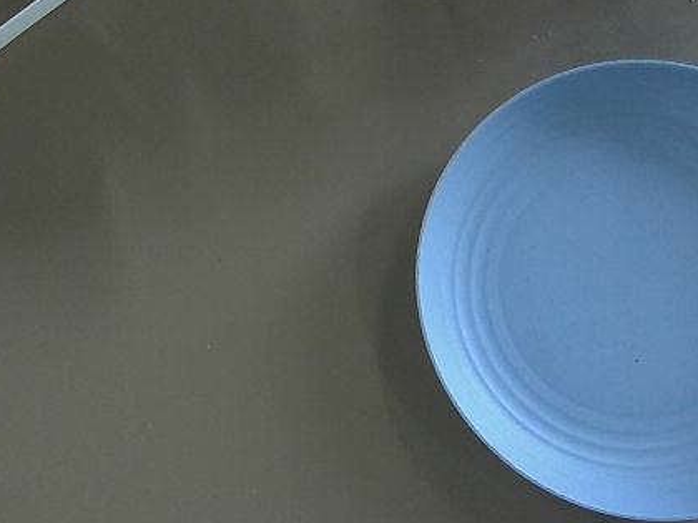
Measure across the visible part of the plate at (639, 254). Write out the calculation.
Real span ≈ 22.4 cm
Opposite edges: (638, 60), (638, 518)
Apparent span = 518 - 60 = 458 px
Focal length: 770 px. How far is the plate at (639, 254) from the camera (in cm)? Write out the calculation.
Distance from the camera = focal length * real span / apparent span = 770 * 22.4 / 458 = 37.7 cm
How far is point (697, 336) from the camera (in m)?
0.393
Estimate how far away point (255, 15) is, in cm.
43.0
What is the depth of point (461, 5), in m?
0.427
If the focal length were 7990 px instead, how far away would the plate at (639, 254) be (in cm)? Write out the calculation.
Distance from the camera = focal length * real span / apparent span = 7990 * 22.4 / 458 = 390.8 cm
